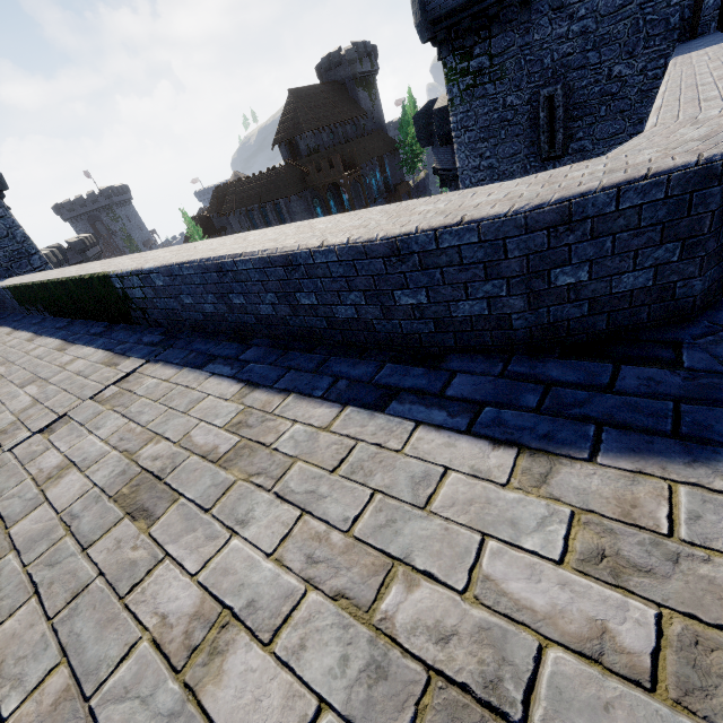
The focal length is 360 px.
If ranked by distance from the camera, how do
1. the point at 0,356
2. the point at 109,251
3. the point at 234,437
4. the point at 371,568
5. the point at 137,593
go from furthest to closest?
the point at 109,251
the point at 0,356
the point at 234,437
the point at 137,593
the point at 371,568

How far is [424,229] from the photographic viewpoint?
243 centimetres

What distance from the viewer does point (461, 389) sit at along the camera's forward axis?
252cm

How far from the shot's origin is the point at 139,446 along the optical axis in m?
3.17

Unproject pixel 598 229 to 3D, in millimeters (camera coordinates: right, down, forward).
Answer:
(1400, -779, 2139)

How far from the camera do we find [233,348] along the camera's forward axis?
4.32 metres

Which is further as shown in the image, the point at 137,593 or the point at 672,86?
the point at 672,86

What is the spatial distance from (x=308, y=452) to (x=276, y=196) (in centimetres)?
5005

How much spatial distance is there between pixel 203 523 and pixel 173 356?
3105 mm

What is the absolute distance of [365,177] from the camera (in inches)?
2181

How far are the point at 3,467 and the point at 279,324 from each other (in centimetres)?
301

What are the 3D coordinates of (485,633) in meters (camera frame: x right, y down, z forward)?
(0.46, 1.01, 1.35)

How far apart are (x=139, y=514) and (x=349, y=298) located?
2.22m

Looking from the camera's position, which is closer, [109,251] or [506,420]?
[506,420]

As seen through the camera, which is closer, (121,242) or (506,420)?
(506,420)

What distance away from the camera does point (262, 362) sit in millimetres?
3809

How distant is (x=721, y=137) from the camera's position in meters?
2.09

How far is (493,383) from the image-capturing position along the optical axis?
2.47 m

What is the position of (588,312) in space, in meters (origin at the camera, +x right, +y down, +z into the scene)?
(1.52, -0.33, 2.43)

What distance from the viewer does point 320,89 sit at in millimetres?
53688

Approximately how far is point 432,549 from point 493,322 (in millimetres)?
1610

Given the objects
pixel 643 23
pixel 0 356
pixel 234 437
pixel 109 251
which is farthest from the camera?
pixel 109 251

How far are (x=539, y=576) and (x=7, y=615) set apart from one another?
9.49 feet
